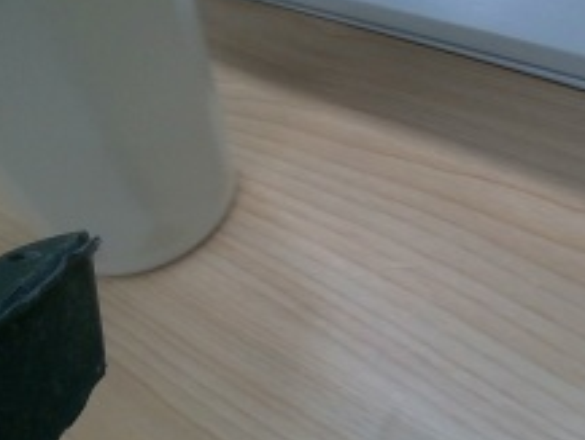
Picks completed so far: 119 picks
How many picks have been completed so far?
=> 119 picks have been completed so far.
From where this photo was taken, how far away is the point @ (55, 79)? A rough figure will do. Tell me briefly.
=> Depth: 14 cm.
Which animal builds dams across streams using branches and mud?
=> The beaver.
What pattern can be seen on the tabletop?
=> It has fine grain lines running across it.
Which of these is closer to the viewer: the point at (580, 325) or the point at (257, 17)? Tell me briefly.
=> The point at (580, 325), by the look of it.
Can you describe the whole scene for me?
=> A pale, smooth, rounded object stands on a light wood-look surface at the upper left. A dark gripper finger with a ragged edge pokes in at the lower left, and a light grey, straight-edged object runs across the top right corner. The picture is slightly blurry.
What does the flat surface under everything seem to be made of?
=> It seems to be made of light wood or a wood-look laminate.
What distance is the point at (481, 357) from the camera at? A rough figure will do. Tell me briefly.
=> 16 cm, roughly.
